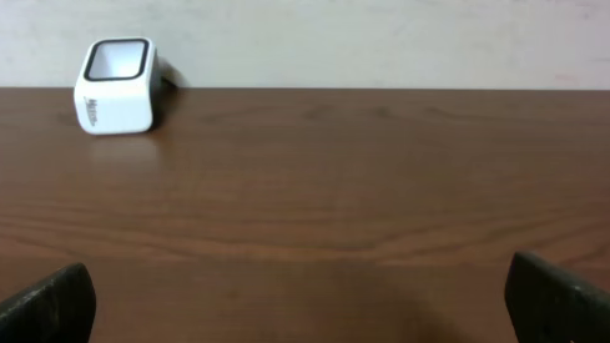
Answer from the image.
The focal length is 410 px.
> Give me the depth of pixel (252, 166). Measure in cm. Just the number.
43.2
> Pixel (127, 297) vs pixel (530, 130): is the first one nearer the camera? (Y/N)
Y
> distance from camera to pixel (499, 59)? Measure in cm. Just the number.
57.3
